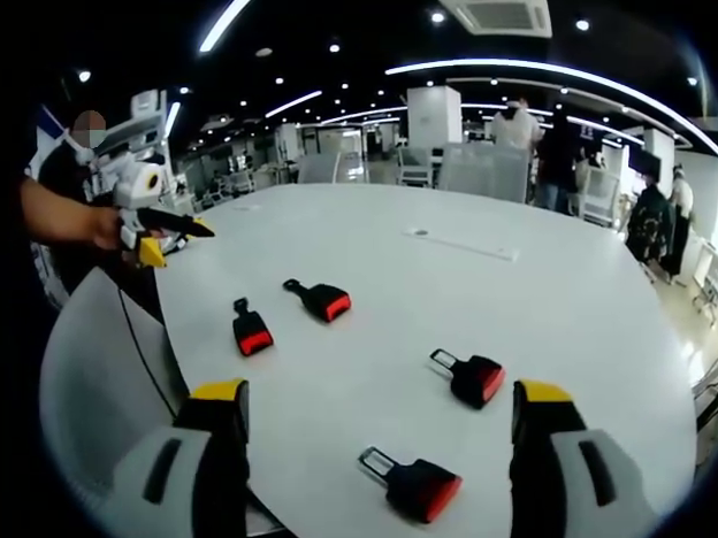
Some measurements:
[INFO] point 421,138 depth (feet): 15.1
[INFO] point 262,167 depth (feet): 18.4
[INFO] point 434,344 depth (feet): 0.9
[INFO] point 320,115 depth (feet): 20.5
